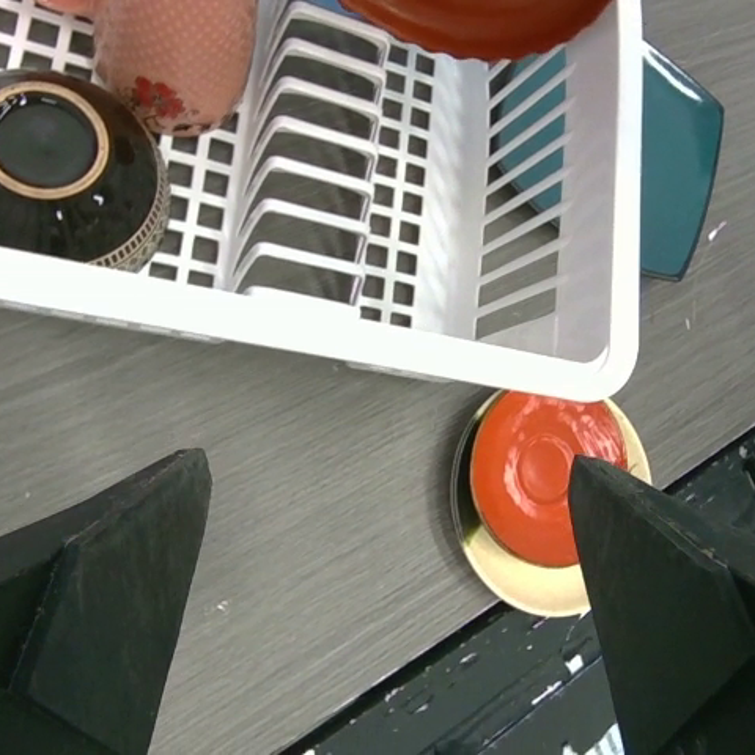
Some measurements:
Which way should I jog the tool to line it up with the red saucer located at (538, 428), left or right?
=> Right.
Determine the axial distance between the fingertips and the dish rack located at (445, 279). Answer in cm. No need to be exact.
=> 24 cm.
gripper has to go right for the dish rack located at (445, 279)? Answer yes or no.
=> Yes.
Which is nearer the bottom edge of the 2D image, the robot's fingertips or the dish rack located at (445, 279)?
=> The robot's fingertips.
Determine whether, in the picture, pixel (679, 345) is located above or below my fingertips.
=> Above.
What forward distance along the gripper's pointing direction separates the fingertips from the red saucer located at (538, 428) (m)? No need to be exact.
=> 0.17 m.
